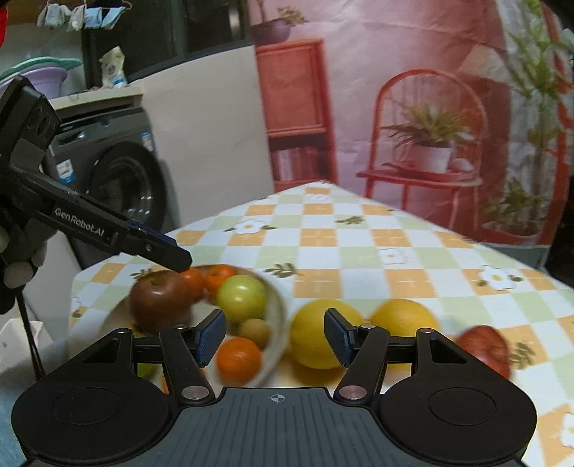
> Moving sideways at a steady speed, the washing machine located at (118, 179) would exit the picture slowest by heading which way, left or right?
Right
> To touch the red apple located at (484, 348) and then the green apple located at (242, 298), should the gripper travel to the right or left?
Left
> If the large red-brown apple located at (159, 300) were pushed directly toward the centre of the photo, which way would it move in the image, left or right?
Right
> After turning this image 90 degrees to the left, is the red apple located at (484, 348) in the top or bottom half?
Top
